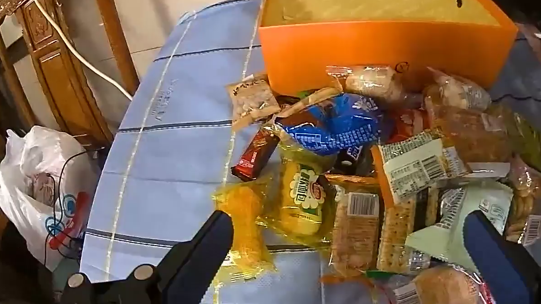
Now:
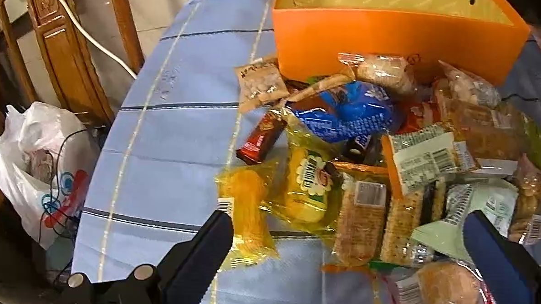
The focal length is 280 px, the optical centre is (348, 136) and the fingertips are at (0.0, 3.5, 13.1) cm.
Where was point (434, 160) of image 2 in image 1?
[424, 167]
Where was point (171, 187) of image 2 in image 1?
[169, 206]
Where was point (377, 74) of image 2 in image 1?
[365, 85]
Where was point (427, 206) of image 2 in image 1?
[420, 213]
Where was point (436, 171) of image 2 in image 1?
[426, 178]
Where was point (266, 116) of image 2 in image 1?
[259, 133]
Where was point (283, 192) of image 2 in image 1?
[278, 207]
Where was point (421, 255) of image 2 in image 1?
[417, 262]
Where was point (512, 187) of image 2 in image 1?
[506, 189]
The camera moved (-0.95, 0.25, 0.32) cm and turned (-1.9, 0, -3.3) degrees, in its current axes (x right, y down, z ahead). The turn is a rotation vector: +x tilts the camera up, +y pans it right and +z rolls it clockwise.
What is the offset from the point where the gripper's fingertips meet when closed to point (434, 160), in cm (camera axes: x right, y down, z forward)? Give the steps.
Match in image 1: (424, 167)
Lens distortion: too large to triangulate
Estimated depth ~ 21.9 cm
Right of the camera ~ 7.0 cm
Down from the camera ~ 1.9 cm
Offset = (right, down, depth) - fingertips = (7.0, 1.9, 21.9) - (0.0, 3.5, 13.1) = (7.0, -1.6, 8.8) cm
If I closed now, would that point be between the fingertips? no
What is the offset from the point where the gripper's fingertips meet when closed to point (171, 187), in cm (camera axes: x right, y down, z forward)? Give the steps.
Match in image 1: (169, 206)
Lens distortion: too large to triangulate
Estimated depth ~ 26.8 cm
Right of the camera ~ -20.0 cm
Down from the camera ~ 5.8 cm
Offset = (right, down, depth) - fingertips = (-20.0, 5.8, 26.8) - (0.0, 3.5, 13.1) = (-20.0, 2.3, 13.7) cm
If I closed now, would that point be between the fingertips? no
